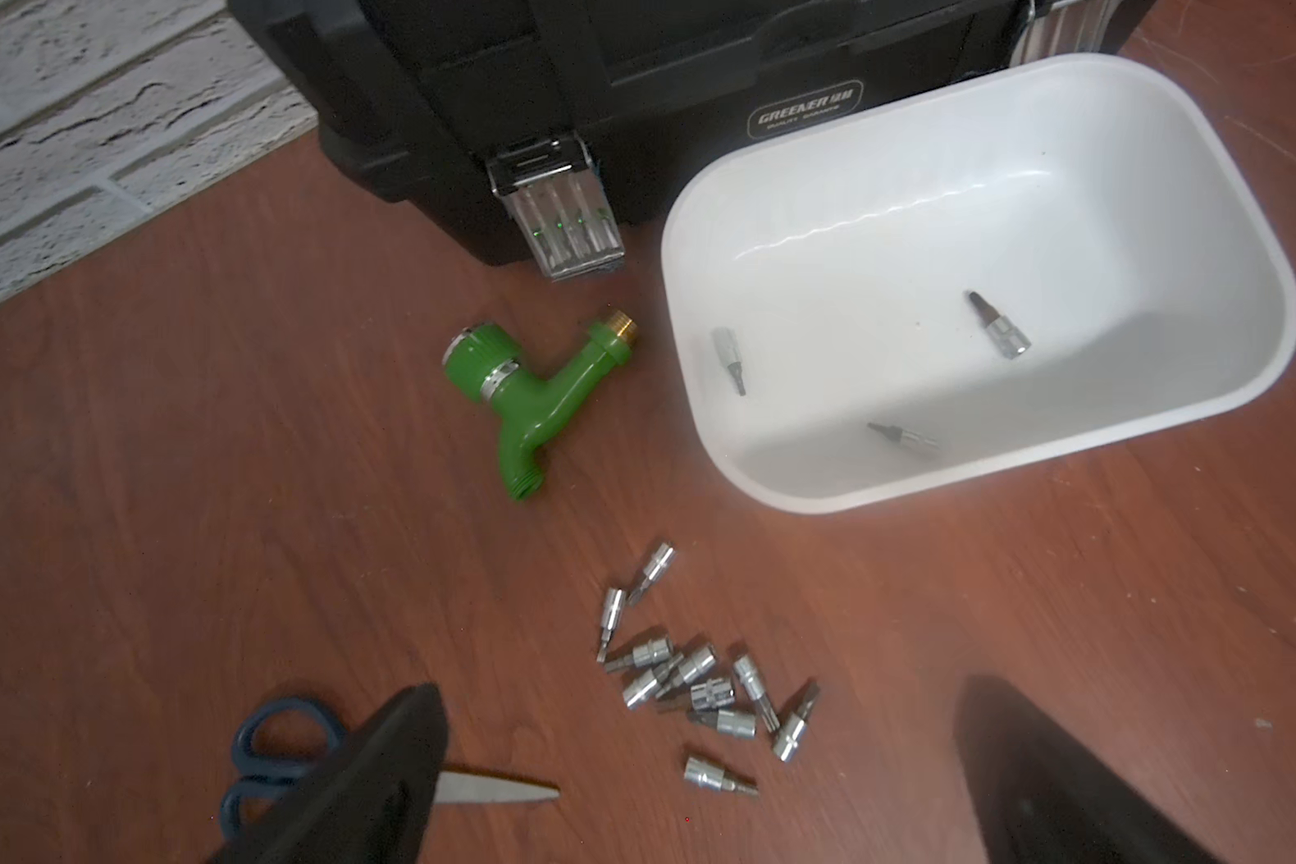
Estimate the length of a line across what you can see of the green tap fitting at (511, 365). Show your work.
Actual size ≈ 7.1 cm
Opposite edges: (462, 331), (575, 410)
Size in the image = √((575 − 462)² + (410 − 331)²) = 138 px
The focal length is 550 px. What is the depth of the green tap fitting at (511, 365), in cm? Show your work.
Depth = focal length × actual size ÷ size in the image = 550 × 7.1 ÷ 138 = 28.3 cm
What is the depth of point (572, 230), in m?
0.287
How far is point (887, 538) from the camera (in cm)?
27.5
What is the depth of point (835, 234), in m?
0.316
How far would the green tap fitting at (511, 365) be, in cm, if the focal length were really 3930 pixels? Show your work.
Depth = focal length × actual size ÷ size in the image = 3930 × 7.1 ÷ 138 = 202.2 cm
